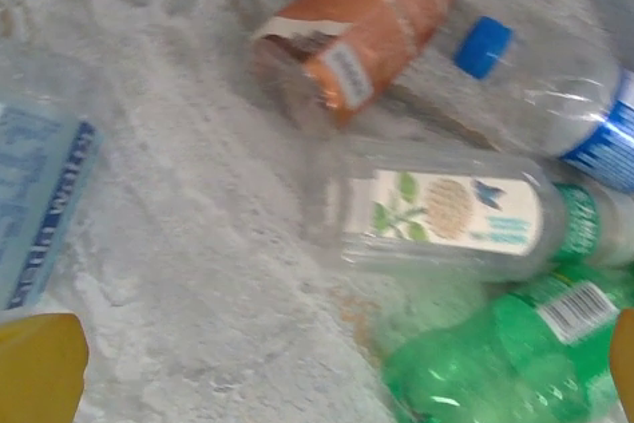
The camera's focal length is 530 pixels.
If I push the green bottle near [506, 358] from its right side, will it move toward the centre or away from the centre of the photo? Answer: toward the centre
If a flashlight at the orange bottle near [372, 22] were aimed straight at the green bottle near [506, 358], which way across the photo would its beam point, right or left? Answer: right
